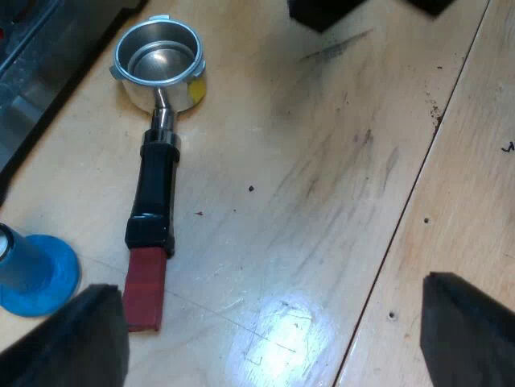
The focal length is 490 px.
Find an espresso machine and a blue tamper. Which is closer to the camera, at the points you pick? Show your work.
Espresso machine: at (32, 64), depth ≈ 30.6 cm
Blue tamper: at (35, 274), depth ≈ 27.2 cm
Compare the depths: 27.2 < 30.6
Closer to the camera: blue tamper
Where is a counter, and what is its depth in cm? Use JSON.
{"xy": [322, 202], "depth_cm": 33.7}
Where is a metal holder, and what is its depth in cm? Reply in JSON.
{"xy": [155, 174], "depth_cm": 31.2}
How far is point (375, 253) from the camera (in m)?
0.325
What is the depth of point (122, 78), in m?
0.323
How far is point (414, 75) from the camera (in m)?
0.381
